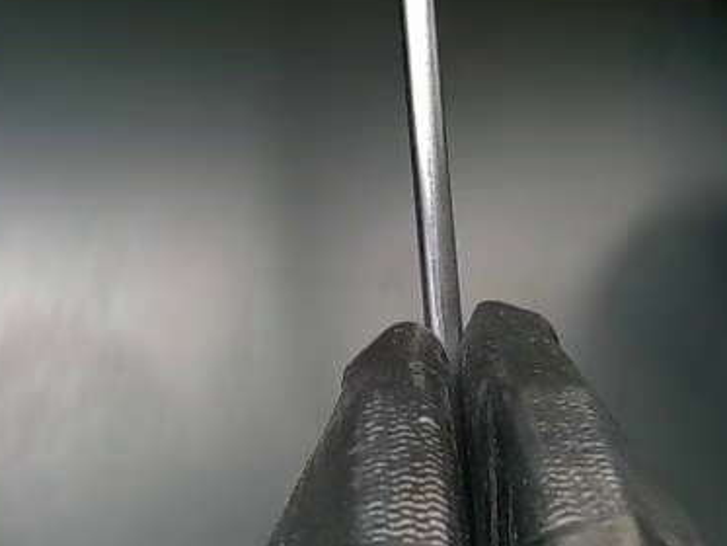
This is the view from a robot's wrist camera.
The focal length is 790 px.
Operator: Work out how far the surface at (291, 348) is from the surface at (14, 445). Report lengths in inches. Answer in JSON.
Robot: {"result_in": 2.1}
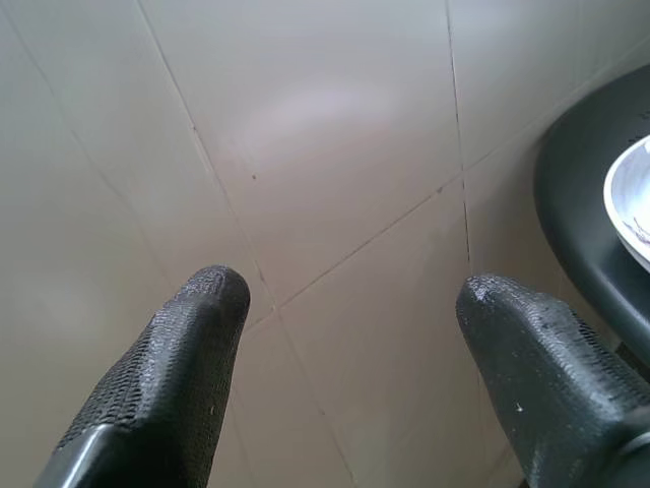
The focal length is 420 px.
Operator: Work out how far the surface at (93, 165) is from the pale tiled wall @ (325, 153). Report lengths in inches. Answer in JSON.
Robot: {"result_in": 5.1}
